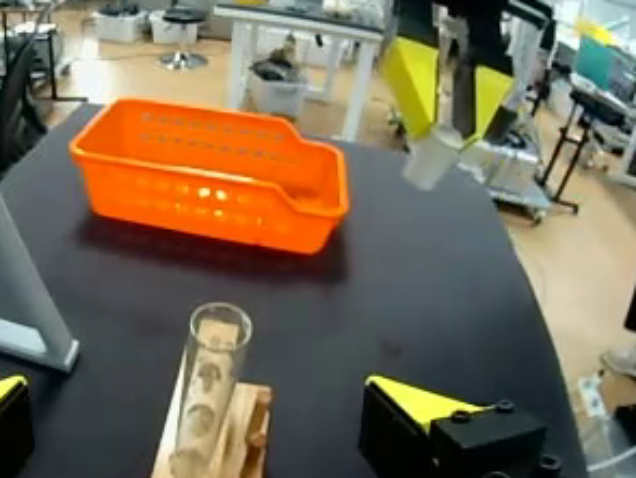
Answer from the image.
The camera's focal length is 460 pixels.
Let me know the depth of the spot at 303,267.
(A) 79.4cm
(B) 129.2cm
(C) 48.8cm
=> (C)
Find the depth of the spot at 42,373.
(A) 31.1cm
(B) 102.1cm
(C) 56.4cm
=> (A)
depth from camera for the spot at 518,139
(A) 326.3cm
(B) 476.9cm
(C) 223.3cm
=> (C)
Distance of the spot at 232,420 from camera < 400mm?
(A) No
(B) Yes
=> (B)
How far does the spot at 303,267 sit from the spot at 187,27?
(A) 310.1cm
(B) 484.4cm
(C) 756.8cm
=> (A)
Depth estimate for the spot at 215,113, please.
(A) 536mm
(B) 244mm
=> (A)
